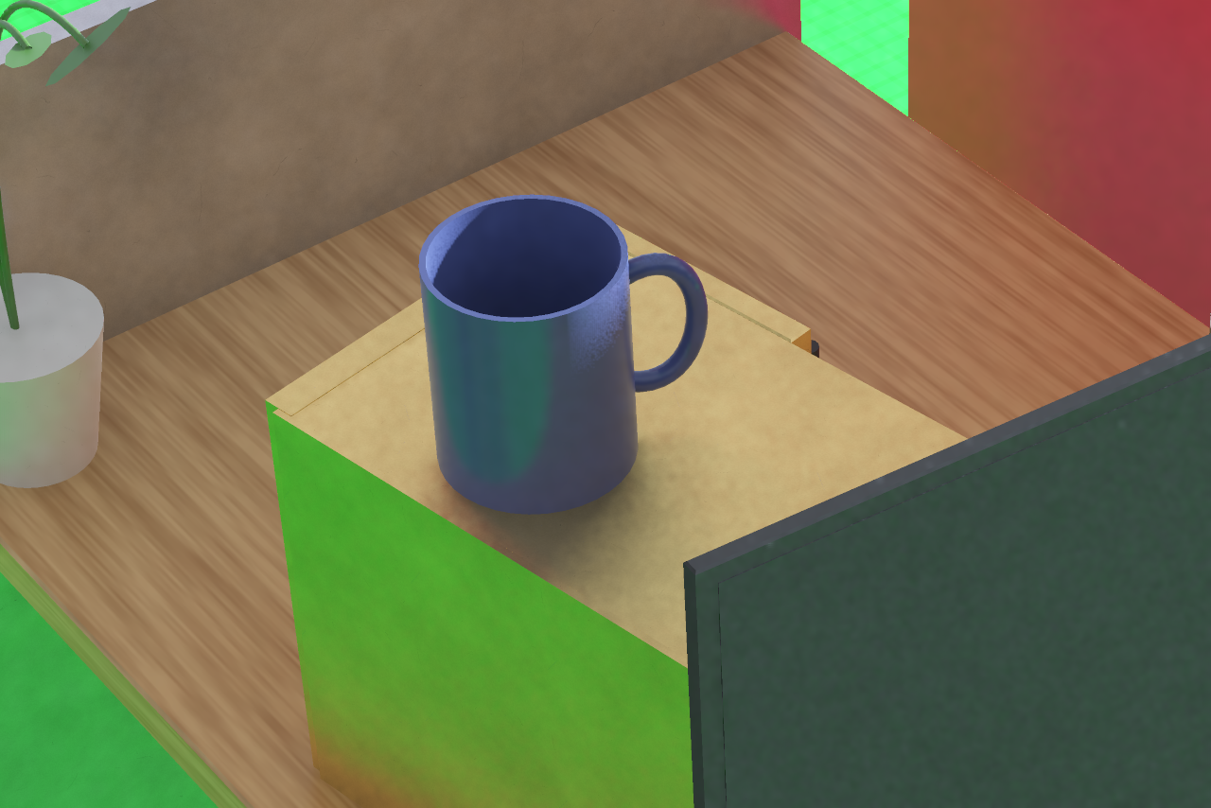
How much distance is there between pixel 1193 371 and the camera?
1410mm

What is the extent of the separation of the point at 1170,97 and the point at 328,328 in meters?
0.528

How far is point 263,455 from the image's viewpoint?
2.115 m

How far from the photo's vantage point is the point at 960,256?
7.299ft

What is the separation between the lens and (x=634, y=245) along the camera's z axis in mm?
1853

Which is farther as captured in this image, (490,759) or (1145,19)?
(1145,19)

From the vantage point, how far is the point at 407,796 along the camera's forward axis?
1.861m

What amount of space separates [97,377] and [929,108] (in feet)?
2.253

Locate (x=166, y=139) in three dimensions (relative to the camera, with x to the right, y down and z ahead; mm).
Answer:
(-247, -148, 2151)

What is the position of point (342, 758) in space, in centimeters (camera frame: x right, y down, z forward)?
(-12.9, 17.5, 189.0)

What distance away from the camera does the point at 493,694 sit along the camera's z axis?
68.97 inches

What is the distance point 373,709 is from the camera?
1.842 m

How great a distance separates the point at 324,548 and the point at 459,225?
189 mm

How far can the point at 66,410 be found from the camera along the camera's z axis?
81.43 inches

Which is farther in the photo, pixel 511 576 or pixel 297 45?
pixel 297 45

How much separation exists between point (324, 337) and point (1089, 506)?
2.781 feet
